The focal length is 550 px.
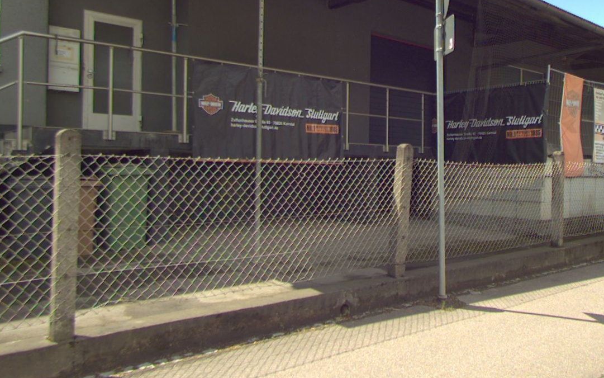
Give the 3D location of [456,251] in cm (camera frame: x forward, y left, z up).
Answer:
(737, -210, -81)

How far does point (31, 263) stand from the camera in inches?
253

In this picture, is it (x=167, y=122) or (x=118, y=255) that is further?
(x=167, y=122)

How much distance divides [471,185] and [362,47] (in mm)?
3864

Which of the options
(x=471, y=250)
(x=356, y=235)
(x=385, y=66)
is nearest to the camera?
(x=471, y=250)

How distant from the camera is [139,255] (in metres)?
6.93

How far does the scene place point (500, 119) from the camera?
381 inches

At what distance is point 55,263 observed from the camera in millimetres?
6454

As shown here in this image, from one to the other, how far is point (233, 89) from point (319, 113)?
5.35ft

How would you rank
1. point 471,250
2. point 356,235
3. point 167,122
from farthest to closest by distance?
point 167,122
point 356,235
point 471,250

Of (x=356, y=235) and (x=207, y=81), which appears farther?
(x=356, y=235)

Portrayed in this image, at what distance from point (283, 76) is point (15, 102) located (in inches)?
149

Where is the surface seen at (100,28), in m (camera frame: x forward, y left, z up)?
(10.77, 3.78, 2.93)

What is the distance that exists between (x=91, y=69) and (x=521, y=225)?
760cm

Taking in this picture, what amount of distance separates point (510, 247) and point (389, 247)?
1.70 metres

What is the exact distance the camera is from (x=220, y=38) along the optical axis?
996cm

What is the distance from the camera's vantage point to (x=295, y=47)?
10941mm

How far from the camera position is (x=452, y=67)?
13829 millimetres

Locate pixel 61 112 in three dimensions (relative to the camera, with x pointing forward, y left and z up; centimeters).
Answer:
(900, 372, 115)

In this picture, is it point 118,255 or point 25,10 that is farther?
point 25,10

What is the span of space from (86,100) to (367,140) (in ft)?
18.7

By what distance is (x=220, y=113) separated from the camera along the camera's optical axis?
8.16m

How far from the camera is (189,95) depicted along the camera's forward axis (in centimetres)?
790
